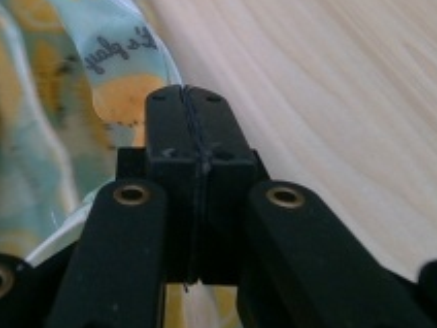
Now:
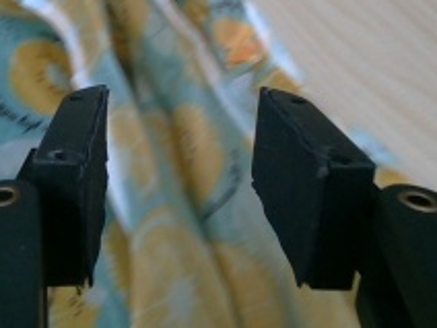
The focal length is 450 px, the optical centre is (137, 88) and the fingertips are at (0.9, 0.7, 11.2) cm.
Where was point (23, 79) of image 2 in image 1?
out of view
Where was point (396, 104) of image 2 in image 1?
[364, 215]
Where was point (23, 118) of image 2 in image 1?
out of view
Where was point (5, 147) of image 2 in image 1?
out of view
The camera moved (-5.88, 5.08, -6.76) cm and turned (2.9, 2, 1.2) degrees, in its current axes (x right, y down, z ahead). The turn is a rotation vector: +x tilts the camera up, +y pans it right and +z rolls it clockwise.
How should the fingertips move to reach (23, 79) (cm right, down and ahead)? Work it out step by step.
Match in image 1: out of view, so can't triangulate
Depth ≈ 20.1 cm
Right of the camera = (x - centre x) * depth / focal length = (23 - 137) * 20.1 / 450 = -5.1 cm
Down from the camera = (y - centre y) * depth / focal length = (79 - 88) * 20.1 / 450 = -0.4 cm
Offset = (right, down, depth) - fingertips = (-5.1, -0.4, 20.1) - (0.9, 0.7, 11.2) = (-6.0, -1.1, 8.9) cm
Between the fingers? no
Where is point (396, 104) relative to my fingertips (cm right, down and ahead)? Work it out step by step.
Match in image 1: (364, 215)
Lens distortion: small
With the camera's turn undone = (364, 215) rotated by (-2.9, -2, -1.2) degrees = (351, 233)
Disparity in y = 233 - 104 = 129 px
Pixels from centre = 233 - 88 = 145 px
Depth = (focal length * move down - pixels from centre * move ahead) / disparity = (450 * 5.08 - 145 * (-6.76)) / 129 = (2286 - (-980.2)) / 129 = 3266.2 / 129 = 25.3 cm
Right of the camera = (x - centre x) * depth / focal length = (396 - 137) * 25.3 / 450 = 14.6 cm
Down from the camera = (y - centre y) * depth / focal length = (104 - 88) * 25.3 / 450 = 0.9 cm
Offset = (right, down, depth) - fingertips = (14.6, 0.9, 25.3) - (0.9, 0.7, 11.2) = (13.7, 0.2, 14.1) cm
Between the fingers? no
